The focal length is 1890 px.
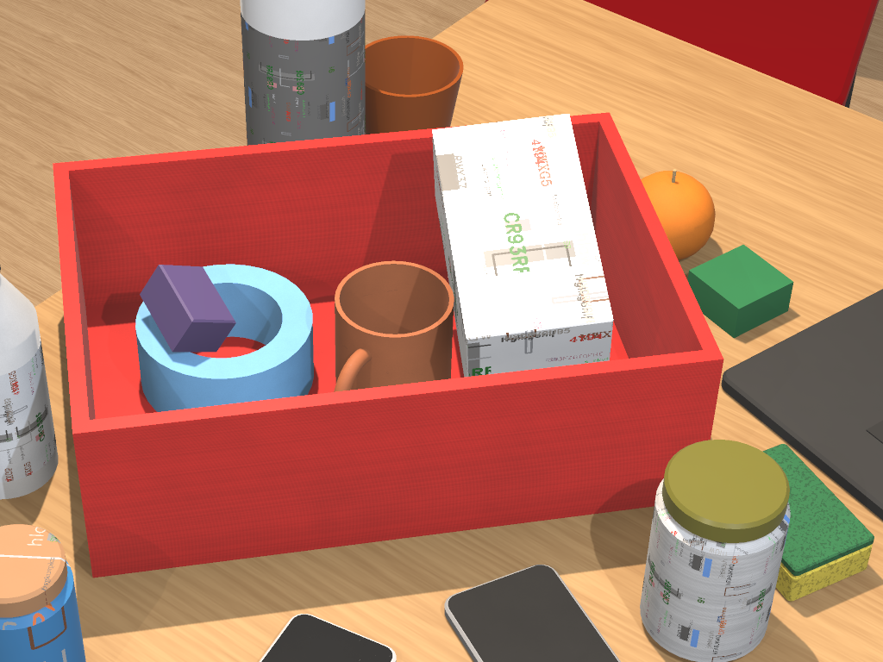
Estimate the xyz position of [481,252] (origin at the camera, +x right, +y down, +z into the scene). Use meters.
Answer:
(0.024, -0.048, 1.148)

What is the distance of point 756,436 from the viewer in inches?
48.85

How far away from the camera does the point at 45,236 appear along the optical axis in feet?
8.587

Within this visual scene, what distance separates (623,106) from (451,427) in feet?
1.646

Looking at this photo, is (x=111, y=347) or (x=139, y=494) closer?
(x=139, y=494)

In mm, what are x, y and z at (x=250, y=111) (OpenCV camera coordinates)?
(-138, -159, 1368)

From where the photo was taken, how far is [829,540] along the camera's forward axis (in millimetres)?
1132

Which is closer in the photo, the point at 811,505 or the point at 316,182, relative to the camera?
the point at 811,505

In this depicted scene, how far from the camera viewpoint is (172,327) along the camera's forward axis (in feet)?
3.945

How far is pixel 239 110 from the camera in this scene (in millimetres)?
2861

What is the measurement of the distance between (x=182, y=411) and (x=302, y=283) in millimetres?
287

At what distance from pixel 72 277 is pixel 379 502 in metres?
0.233

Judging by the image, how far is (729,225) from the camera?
141.2 cm

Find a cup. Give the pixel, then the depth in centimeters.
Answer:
(410, 76), 146.7 centimeters

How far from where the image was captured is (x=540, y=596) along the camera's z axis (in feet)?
3.675

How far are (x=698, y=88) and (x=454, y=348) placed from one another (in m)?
0.389

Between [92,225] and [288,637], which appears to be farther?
[92,225]

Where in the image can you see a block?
(187, 309)

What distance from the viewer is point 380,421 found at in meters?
1.095
